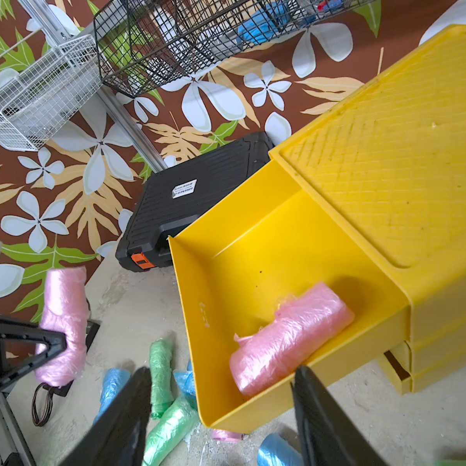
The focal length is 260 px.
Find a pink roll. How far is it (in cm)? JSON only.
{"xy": [289, 335], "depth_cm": 19.7}
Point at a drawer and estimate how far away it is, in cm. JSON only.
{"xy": [204, 291], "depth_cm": 28.6}
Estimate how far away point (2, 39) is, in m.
0.59
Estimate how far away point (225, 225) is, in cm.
31.1
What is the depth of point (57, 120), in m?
0.55
